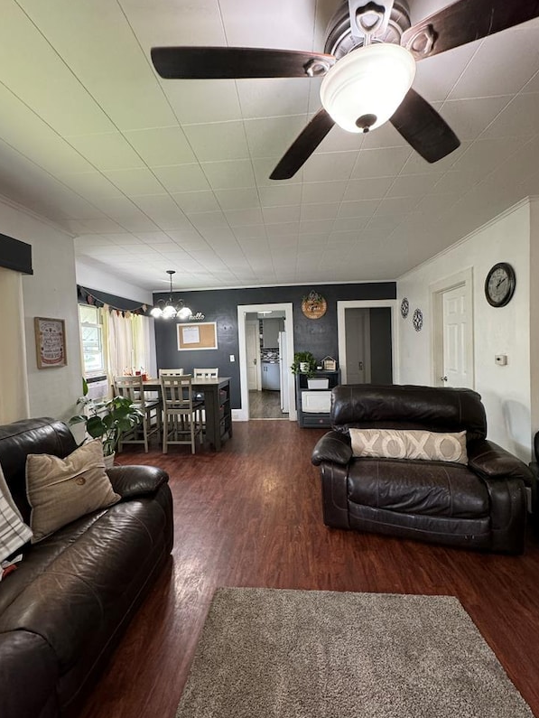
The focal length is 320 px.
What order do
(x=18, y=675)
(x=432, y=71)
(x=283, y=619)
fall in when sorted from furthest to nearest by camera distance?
(x=283, y=619) → (x=432, y=71) → (x=18, y=675)

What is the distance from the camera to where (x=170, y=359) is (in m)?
6.27

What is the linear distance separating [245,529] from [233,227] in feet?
8.57

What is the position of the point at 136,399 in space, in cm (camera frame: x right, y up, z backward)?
(-189, -57, -452)

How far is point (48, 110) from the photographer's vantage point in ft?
4.74

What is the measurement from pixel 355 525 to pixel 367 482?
35cm

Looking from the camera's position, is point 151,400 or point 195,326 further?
point 195,326

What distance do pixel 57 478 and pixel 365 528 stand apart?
6.66 ft

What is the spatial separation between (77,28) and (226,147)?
2.66 feet

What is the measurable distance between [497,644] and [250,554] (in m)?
1.35

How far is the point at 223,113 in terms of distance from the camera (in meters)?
1.51

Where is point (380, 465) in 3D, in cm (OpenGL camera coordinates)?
(81, -77, -236)

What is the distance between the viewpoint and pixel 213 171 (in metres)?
2.01

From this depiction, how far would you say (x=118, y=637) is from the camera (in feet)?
4.75

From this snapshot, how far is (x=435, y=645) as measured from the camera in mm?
1484

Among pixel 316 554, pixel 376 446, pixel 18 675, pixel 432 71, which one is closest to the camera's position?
pixel 18 675

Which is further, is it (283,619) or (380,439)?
(380,439)

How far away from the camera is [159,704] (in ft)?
4.13

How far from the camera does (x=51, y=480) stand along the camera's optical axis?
172cm

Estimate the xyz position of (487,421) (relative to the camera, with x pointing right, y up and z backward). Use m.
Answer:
(2.17, -0.61, -3.23)

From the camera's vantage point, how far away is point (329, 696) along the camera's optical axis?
1267mm

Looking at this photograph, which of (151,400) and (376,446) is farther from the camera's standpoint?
(151,400)

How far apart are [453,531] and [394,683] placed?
109 cm
